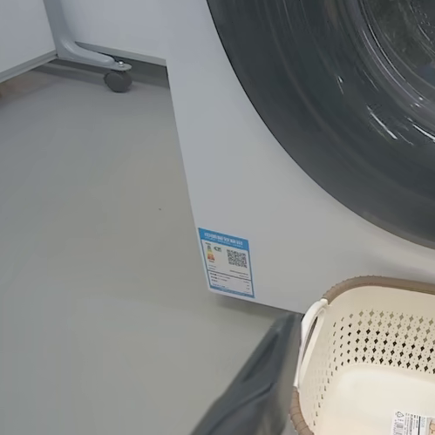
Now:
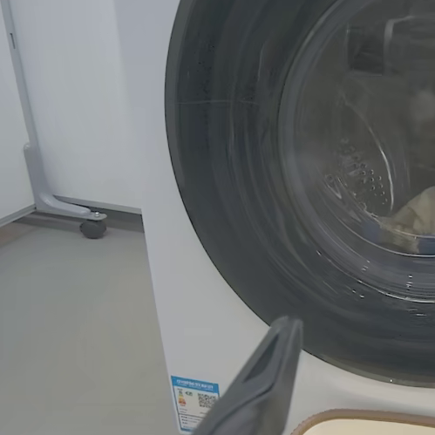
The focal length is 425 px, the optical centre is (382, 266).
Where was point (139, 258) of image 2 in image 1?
[165, 113]
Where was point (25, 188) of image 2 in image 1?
[44, 31]
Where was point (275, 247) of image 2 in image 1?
[313, 74]
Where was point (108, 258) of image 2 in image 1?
[136, 114]
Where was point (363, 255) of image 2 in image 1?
[418, 97]
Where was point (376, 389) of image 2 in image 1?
[416, 259]
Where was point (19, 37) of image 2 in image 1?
out of view
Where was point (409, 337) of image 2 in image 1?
out of view
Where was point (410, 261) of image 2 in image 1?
out of view
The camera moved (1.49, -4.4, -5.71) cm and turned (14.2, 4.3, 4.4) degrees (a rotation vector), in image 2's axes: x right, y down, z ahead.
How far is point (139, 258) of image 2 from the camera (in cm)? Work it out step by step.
Same point in image 1: (165, 113)
Lens distortion: small
Corrected for the turn = (165, 113) rotated by (-14.2, -4.3, -4.4) degrees = (129, 238)
Disparity in y = 238 − 258 = -20 px
Pixels from centre = 238 − 266 = -28 px
Depth = (focal length × move down − pixels from centre × move ahead) / disparity = (425 × (-4.4) − (-28) × (-5.71)) / (-20) = (-1870 − 159.88) / (-20) = -2029.88 / (-20) = 101.5 cm
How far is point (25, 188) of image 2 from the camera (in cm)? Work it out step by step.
Same point in image 1: (44, 31)
Lens distortion: too large to triangulate
Estimated depth ≈ 101.0 cm
